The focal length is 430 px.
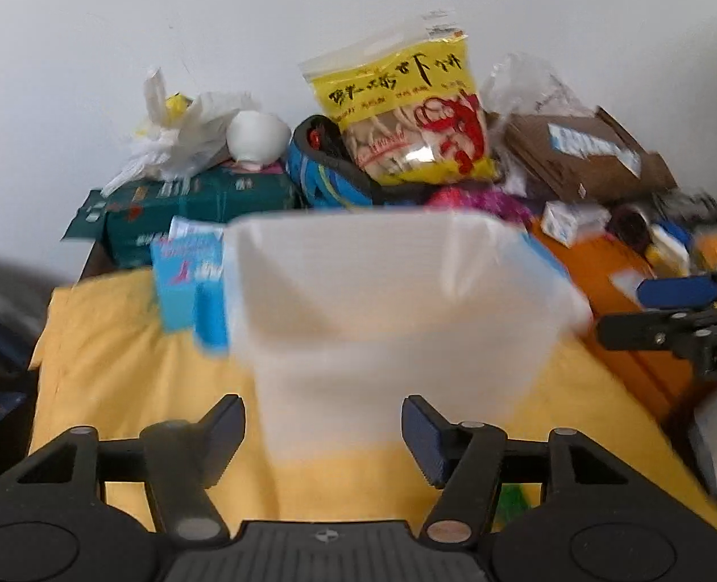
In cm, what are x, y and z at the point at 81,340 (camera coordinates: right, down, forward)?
(-27.7, 4.8, 35.8)

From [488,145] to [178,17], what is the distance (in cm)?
51.5

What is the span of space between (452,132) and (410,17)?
0.24 m

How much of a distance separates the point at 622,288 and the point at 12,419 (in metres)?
0.84

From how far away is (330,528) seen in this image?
60 mm

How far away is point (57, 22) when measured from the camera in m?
0.44

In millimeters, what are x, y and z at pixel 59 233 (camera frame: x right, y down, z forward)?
(-553, -115, 642)

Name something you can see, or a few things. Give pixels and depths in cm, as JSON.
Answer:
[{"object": "white translucent plastic bin", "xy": [379, 354], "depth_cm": 24.4}, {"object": "yellow cloth", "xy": [124, 359], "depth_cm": 36.2}]

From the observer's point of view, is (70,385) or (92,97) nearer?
(70,385)

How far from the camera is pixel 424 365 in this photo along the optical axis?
0.904ft

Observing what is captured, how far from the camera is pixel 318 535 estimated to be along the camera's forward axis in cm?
5.8

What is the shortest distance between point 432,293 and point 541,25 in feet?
2.09

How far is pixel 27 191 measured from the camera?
0.57m

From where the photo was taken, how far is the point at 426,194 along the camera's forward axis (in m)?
0.62

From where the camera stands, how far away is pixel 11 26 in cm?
39.9

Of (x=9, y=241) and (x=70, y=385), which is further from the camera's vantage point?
(x=9, y=241)

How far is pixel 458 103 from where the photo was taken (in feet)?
1.89
